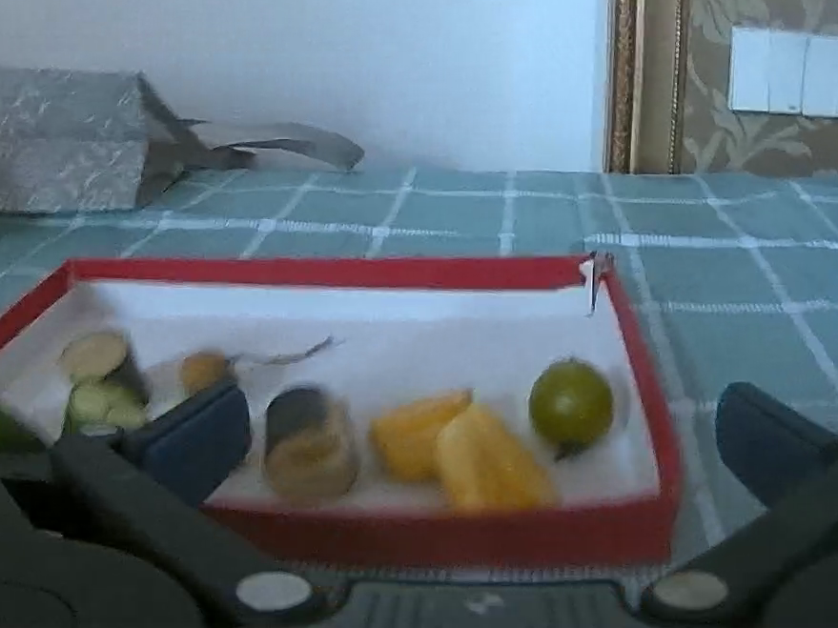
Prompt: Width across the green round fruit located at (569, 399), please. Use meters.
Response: 0.035 m

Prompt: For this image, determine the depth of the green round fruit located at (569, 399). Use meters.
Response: 0.270 m

